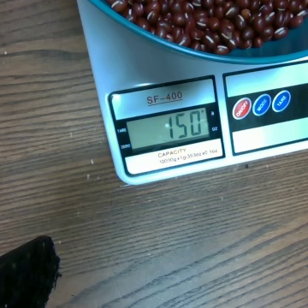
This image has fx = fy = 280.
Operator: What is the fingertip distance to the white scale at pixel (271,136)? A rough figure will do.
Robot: 13 centimeters.
